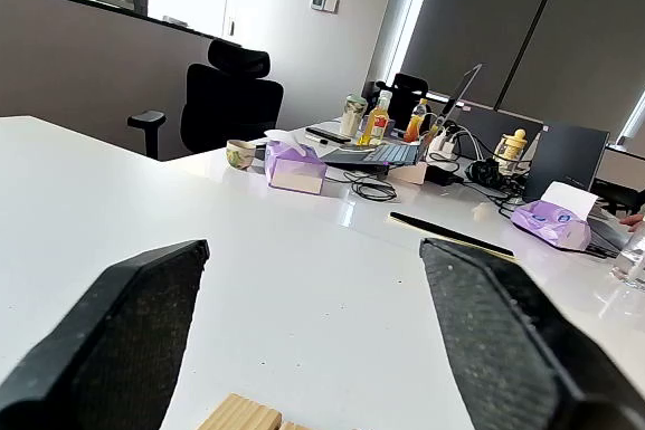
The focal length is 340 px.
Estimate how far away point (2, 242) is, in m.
0.296
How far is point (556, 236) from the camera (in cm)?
65.9
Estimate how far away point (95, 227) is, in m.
0.353
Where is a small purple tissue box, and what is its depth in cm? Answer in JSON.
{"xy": [292, 171], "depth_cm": 58.8}
